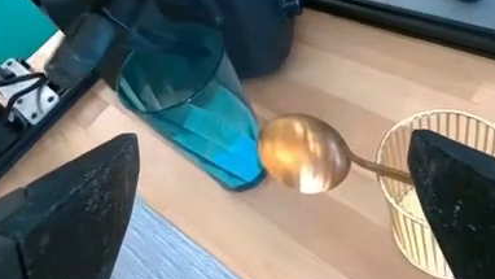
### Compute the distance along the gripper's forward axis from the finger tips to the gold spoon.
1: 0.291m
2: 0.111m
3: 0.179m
2

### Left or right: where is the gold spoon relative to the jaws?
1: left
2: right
2

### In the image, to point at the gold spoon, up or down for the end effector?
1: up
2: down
2

